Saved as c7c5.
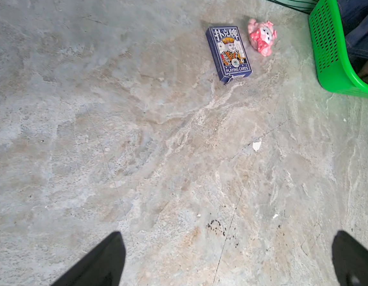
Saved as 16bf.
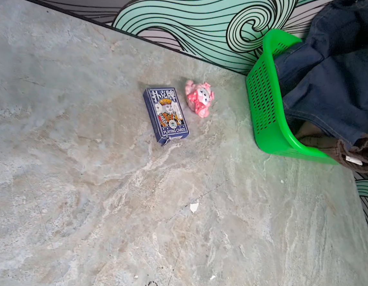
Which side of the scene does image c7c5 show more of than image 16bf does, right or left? Left.
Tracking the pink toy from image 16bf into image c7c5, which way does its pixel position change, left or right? Right.
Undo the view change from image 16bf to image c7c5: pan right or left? Right.
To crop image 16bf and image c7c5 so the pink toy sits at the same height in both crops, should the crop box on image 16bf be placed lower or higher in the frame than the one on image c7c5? Lower.
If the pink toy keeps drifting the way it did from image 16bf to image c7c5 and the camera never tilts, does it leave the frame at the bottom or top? Top.
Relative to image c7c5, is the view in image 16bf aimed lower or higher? Higher.
